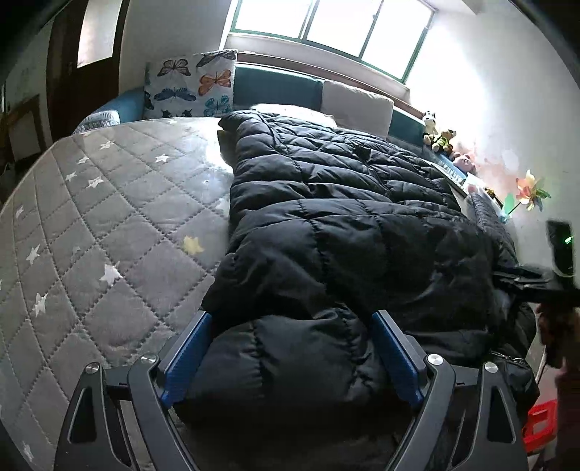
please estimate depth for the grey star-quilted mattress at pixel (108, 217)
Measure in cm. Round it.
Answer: 16
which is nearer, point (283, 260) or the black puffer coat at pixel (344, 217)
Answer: point (283, 260)
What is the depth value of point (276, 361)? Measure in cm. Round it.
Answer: 8
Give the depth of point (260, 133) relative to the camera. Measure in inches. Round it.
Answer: 11
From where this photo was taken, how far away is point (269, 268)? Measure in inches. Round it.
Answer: 5
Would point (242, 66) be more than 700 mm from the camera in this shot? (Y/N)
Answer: Y
